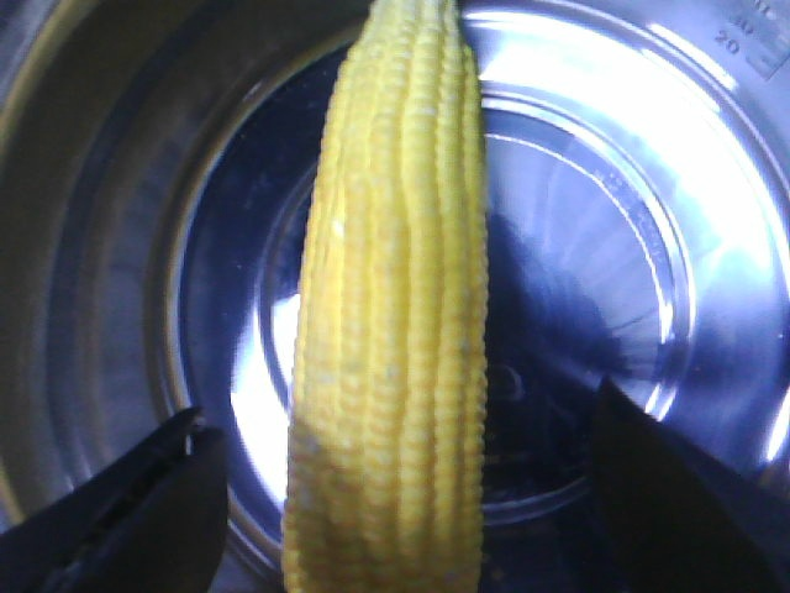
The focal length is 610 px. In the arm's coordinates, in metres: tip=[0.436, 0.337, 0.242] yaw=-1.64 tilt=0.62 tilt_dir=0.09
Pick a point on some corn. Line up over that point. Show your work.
Corn: pixel (385, 518)
Where the gripper would land: (406, 449)
Gap right in the image ≈ -0.004 m
Gap up in the image ≈ -0.012 m
Image right, in the arm's axes = (cos(yaw), sin(yaw)) = (cos(-1.64), sin(-1.64)) = (-0.069, -0.998)
Image up, in the arm's axes = (-sin(yaw), cos(yaw)) = (0.998, -0.069)
Move = gap right * image right + gap up * image up = -0.004 * (-0.069, -0.998) + (-0.012) * (0.998, -0.069) = (-0.012, 0.005) m
Target = tip + move = (0.436, 0.337) + (-0.012, 0.005) = (0.424, 0.342) m
Length of the move = sqrt((-0.012)^2 + 0.005^2) = 0.013 m
Lined up already (within 0.02 m)? 0.013 < 0.02, so yes
